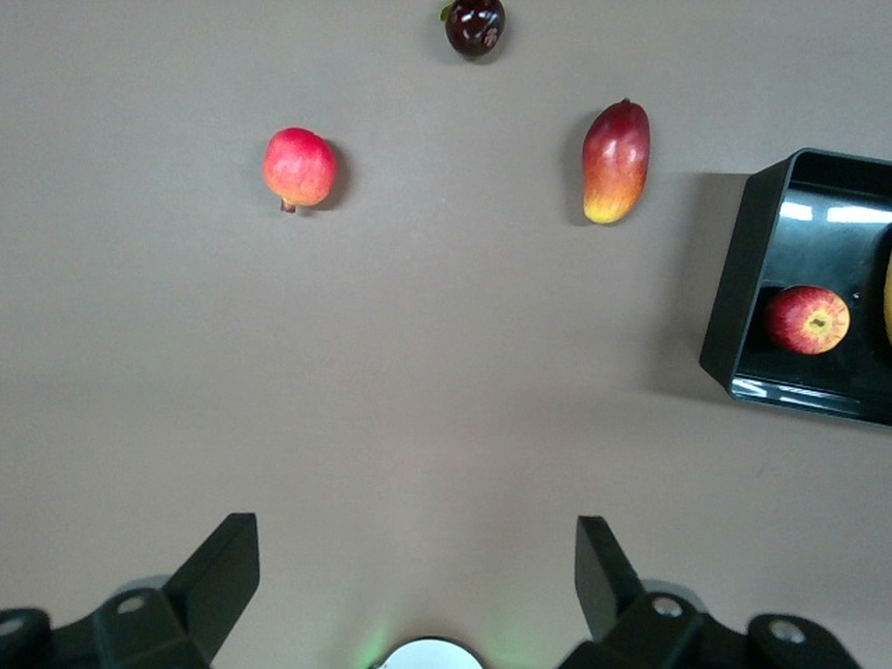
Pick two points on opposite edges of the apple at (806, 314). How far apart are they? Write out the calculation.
True size ≈ 7.0 cm
Edge pixels: (806, 286), (806, 354)
Apparent size = 354 − 286 = 68 px
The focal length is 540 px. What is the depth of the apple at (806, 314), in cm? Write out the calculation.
Distance from the camera = focal length × true size / apparent size = 540 × 7.0 / 68 = 55.6 cm
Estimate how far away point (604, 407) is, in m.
0.644
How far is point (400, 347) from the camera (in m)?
0.647
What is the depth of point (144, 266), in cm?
65.0
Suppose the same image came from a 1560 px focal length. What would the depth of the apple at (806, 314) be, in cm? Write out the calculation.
Distance from the camera = focal length × true size / apparent size = 1560 × 7.0 / 68 = 160.6 cm
